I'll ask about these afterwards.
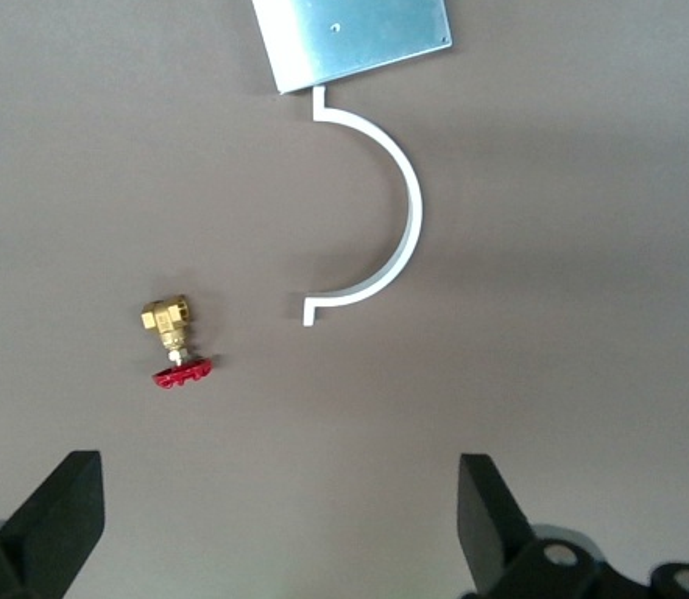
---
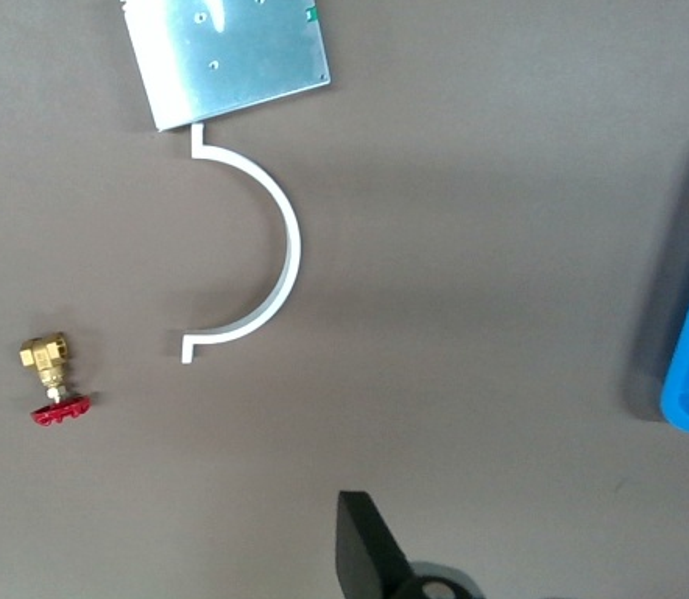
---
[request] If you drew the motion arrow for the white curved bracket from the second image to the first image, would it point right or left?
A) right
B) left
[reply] A
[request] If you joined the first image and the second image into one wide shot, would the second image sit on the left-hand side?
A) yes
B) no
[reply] B
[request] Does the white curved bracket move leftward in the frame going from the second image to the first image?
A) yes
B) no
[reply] B
